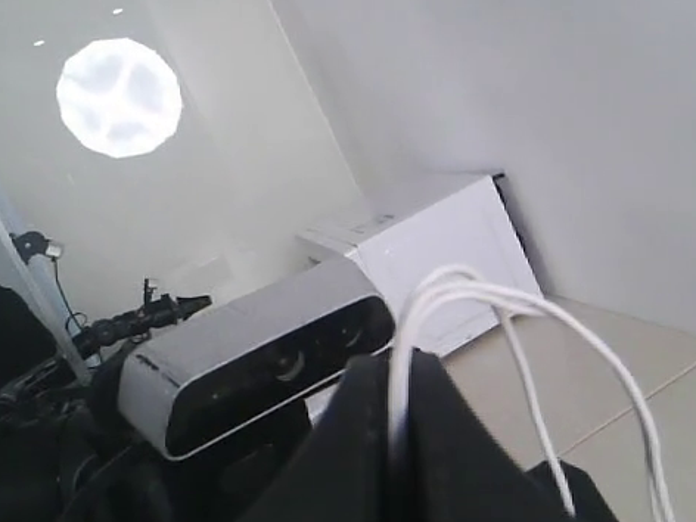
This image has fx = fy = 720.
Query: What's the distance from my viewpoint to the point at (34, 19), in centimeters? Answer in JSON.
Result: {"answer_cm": 210.1}
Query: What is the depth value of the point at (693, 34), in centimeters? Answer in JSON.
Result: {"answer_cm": 74.1}
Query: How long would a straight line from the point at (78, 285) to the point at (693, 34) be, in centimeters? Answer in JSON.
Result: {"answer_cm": 192.4}
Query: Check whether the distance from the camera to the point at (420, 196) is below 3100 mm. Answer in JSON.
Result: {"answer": true}
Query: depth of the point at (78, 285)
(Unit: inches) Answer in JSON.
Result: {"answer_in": 88.2}
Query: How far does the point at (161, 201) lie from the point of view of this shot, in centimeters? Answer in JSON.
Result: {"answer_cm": 225.0}
